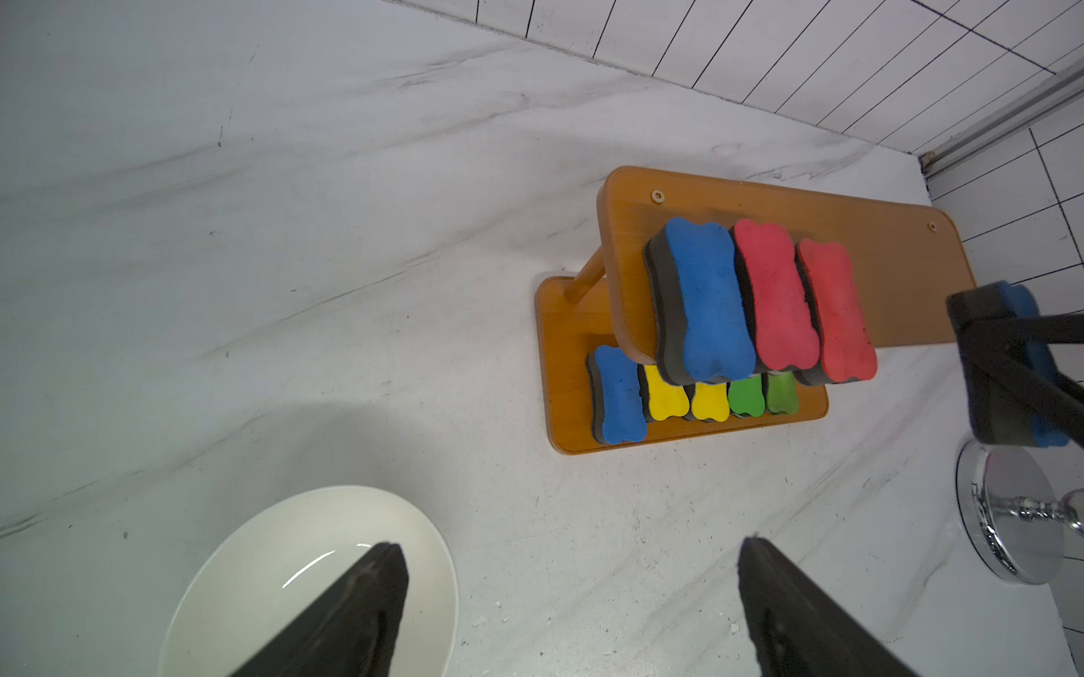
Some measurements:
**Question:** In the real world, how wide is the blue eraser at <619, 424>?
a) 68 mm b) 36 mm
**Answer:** b

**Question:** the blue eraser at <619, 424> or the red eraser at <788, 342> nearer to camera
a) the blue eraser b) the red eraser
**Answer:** b

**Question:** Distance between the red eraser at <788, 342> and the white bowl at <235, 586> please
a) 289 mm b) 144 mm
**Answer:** a

